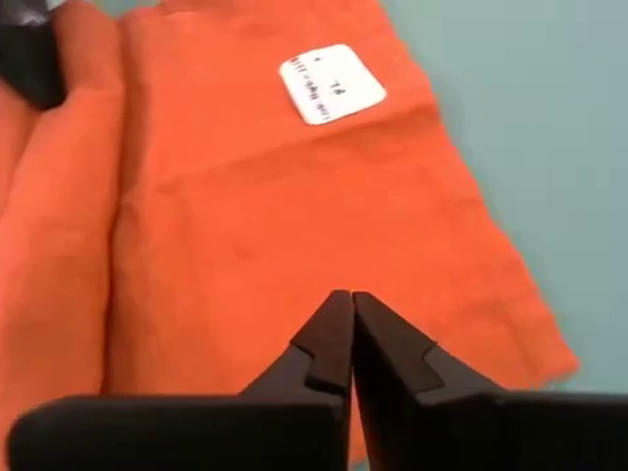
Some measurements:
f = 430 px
Input: How far is point (165, 134) from me, looking through this camera? A rough figure will do.
Output: 20 cm
Input: I need the actual distance from point (237, 357) to point (5, 136), not the on-screen one. A rough figure will do.
Output: 16 cm
Input: Determine the distance from point (560, 136) to point (280, 24). A rough figure will do.
Output: 15 cm
